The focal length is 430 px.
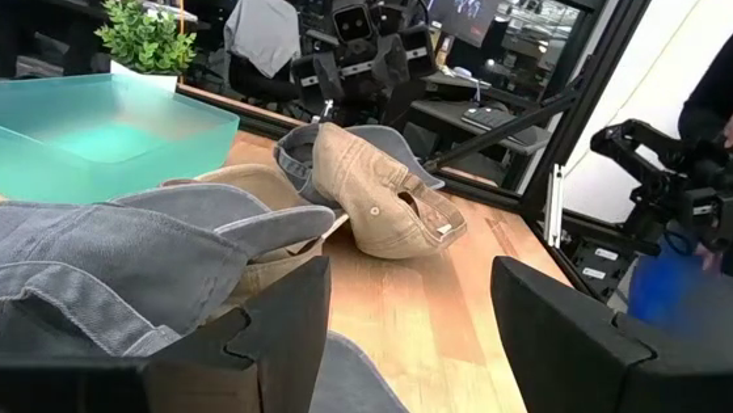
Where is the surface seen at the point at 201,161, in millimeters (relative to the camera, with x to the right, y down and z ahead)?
(-208, -56, 534)

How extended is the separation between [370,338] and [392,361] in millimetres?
28

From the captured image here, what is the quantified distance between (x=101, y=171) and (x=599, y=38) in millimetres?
742

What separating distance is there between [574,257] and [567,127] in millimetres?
268

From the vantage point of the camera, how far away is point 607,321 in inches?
2.72

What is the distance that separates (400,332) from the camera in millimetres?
387

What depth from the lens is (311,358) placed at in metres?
0.086

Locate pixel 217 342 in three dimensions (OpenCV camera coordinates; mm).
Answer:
(-22, 20, 63)

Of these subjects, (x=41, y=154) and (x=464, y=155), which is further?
(x=464, y=155)

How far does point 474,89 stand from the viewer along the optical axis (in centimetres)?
163.5

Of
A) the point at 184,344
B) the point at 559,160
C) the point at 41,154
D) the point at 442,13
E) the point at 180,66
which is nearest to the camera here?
the point at 184,344

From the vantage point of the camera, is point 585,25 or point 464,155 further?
point 585,25

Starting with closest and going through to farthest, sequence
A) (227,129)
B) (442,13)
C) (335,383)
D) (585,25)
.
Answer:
(335,383)
(227,129)
(442,13)
(585,25)

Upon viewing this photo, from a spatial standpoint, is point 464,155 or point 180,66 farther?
point 464,155

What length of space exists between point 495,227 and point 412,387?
0.447 metres

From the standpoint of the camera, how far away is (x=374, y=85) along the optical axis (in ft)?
1.775

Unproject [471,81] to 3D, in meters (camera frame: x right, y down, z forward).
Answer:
(0.407, -0.483, 1.638)

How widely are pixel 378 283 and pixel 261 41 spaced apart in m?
3.229

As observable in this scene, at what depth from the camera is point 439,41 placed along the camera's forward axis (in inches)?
59.60

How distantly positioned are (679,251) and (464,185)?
46.1 centimetres

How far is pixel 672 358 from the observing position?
58 millimetres

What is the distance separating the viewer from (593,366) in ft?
0.211

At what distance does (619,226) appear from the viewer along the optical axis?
893 millimetres
